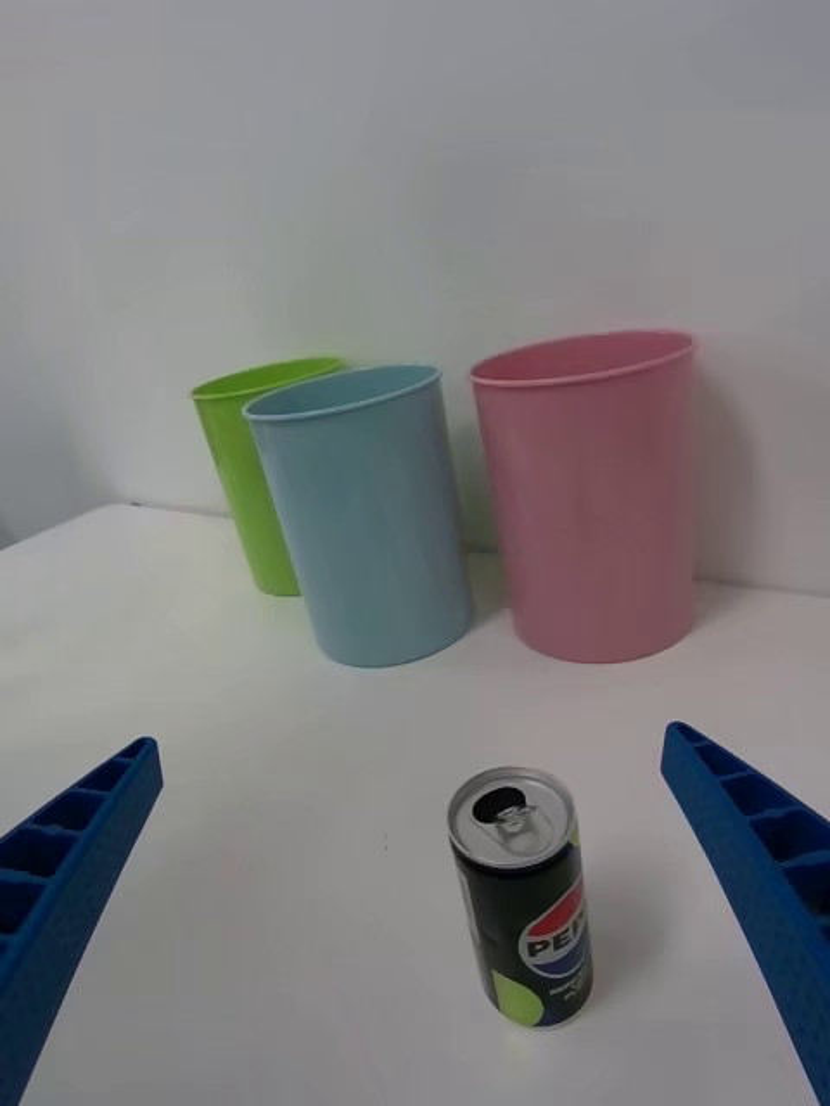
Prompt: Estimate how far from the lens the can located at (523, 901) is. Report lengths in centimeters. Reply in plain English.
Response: Estimated at 26.0 centimeters.

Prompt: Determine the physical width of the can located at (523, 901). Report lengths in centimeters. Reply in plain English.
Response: That'd be about 4.8 centimeters.

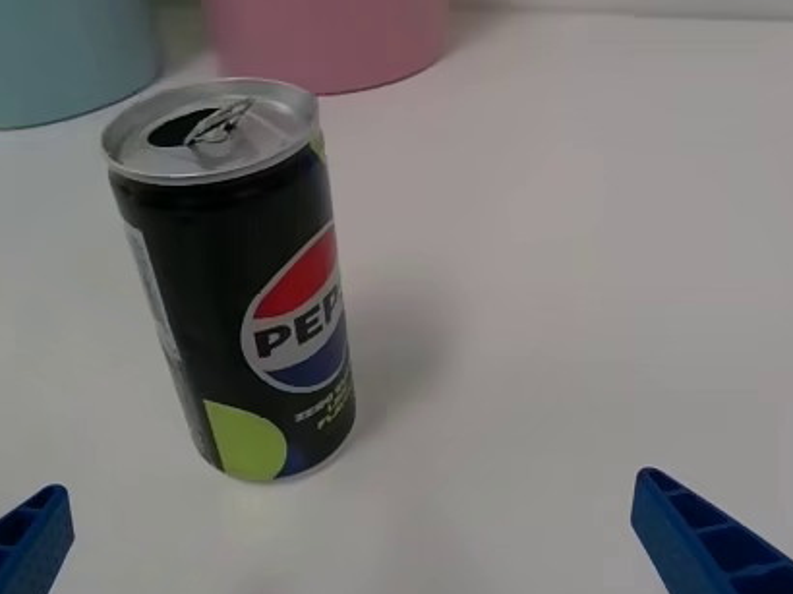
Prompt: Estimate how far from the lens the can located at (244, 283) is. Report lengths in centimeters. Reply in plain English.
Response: Estimated at 17.7 centimeters.

